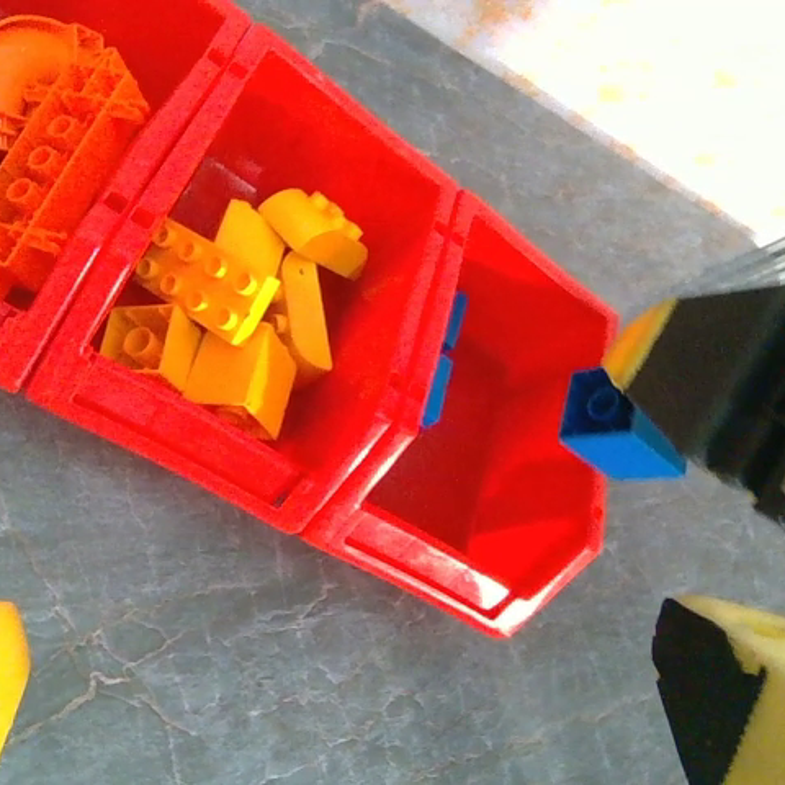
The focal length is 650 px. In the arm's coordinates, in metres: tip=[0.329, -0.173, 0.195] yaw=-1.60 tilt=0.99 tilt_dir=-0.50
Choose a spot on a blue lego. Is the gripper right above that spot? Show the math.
Blue lego: pixel (605, 429)
Going straight down, the gripper lands at: (62, 646)
Error right in the picture: about 0.157 m
Error up in the picture: about 0.076 m
Picture right, in the arm's axes = (cos(yaw), sin(yaw)) = (cos(-1.60), sin(-1.60)) = (-0.029, -1.000)
Picture up, in the arm's axes = (-sin(yaw), cos(yaw)) = (1.000, -0.029)
Move = error right * picture right + error up * picture up = 0.157 * (-0.029, -1.000) + 0.076 * (1.000, -0.029) = (0.071, -0.159) m
New position = tip + move = (0.329, -0.173) + (0.071, -0.159) = (0.400, -0.332) m
Distance to move = sqrt(0.071^2 + (-0.159)^2) = 0.174 m
Lined up (within 0.02 m)? 0.174 >= 0.02, so no
